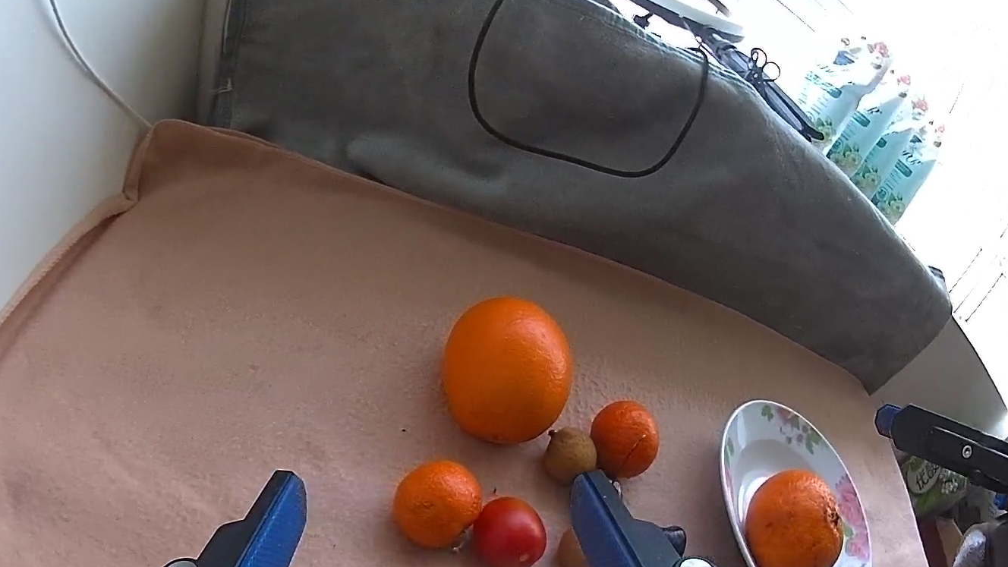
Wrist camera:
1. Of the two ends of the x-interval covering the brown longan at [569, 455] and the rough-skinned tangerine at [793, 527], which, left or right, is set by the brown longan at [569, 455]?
left
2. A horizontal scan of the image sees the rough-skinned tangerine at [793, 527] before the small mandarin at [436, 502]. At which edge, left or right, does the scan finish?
left
